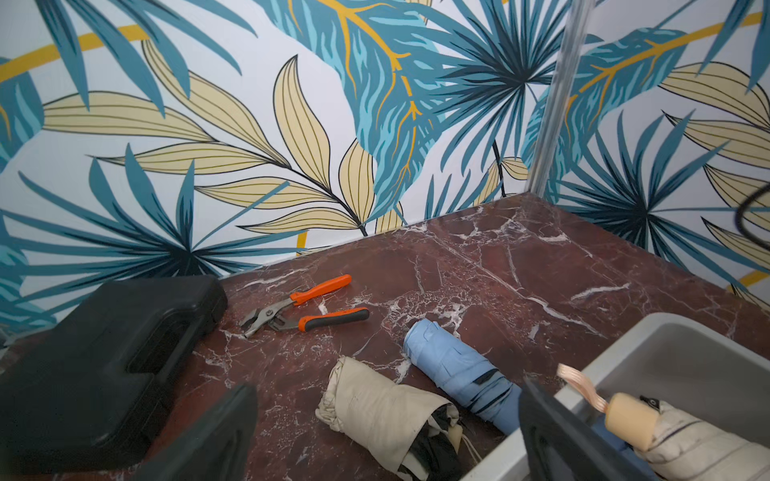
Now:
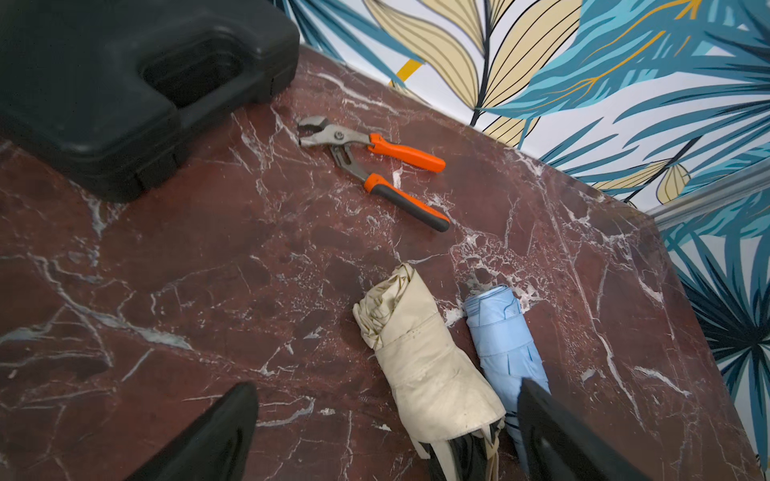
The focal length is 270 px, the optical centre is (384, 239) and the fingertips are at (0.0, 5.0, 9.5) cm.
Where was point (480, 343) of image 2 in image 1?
[426, 371]
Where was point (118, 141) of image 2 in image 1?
[124, 417]
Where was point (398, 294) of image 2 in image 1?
[337, 380]
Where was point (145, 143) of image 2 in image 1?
[141, 408]
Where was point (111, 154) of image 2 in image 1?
[123, 427]
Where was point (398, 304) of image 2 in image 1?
[338, 386]
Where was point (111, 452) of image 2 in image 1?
out of view
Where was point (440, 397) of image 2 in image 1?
[389, 425]
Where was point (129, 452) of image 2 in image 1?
out of view
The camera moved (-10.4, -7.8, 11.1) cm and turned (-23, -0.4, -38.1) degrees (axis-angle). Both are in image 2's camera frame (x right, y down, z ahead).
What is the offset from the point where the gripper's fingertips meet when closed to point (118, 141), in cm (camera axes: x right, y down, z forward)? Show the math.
Match in image 1: (124, 417)
Lens distortion: small, but non-square pixels can throw off triangulation
Depth by eye: about 17.5 cm
Right of the camera: about -17.3 cm
Down from the camera: about -6.0 cm
From the fingertips = (right, down, depth) - fingertips = (-17.3, -6.0, 17.5) - (0.0, 5.0, 9.5) = (-17.3, -11.0, 8.0) cm
Is that point where the fingertips would close? no
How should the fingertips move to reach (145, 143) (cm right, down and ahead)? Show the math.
Match in image 1: (141, 408)
Lens distortion: small, but non-square pixels can throw off triangulation
Depth by eye: about 19.0 cm
Right of the camera: about -16.9 cm
Down from the camera: about -6.4 cm
From the fingertips = (right, down, depth) - fingertips = (-16.9, -6.4, 19.0) - (0.0, 5.0, 9.5) = (-16.9, -11.4, 9.5) cm
Is that point where the fingertips would close? no
